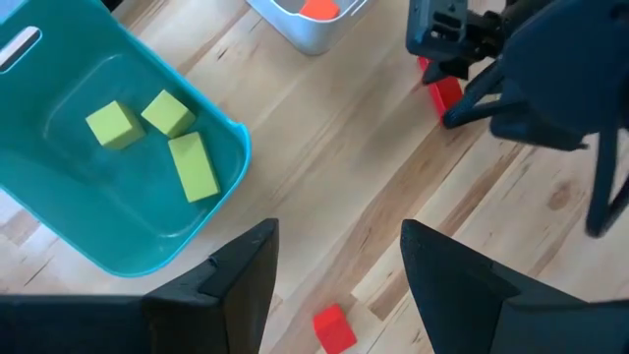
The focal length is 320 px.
- If the gripper visits the yellow-green cube at (112,122) and then comes home, is the outward part of the trip rightward as seen from the wrist camera?
- No
- Would the yellow-green cube at (112,122) be cut away before the middle if you cropped the photo bit by bit from its left side?
- Yes
